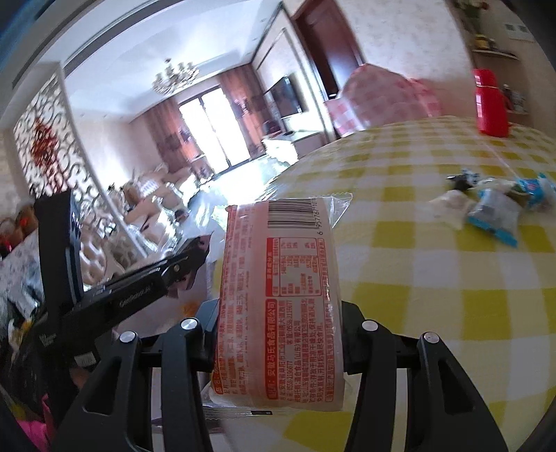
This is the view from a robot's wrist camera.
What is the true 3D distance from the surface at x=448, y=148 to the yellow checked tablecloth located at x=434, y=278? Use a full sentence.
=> The 3D distance between the surface at x=448, y=148 and the yellow checked tablecloth located at x=434, y=278 comes to 45.5 centimeters.
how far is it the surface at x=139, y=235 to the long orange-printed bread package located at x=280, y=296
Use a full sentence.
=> The estimated distance from the long orange-printed bread package located at x=280, y=296 to the surface at x=139, y=235 is 209.1 centimeters.
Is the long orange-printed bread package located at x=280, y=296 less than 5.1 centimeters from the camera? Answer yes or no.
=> No.
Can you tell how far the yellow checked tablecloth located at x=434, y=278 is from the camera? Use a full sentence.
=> From the viewpoint of this photo, the yellow checked tablecloth located at x=434, y=278 is 17.0 centimeters away.
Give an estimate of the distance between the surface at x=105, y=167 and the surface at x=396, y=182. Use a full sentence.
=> distance from the surface at x=105, y=167 to the surface at x=396, y=182 is roughly 405.9 centimeters
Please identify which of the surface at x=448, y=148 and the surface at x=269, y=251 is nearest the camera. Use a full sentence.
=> The nearer to the camera, of the surface at x=448, y=148 and the surface at x=269, y=251, is the surface at x=269, y=251.
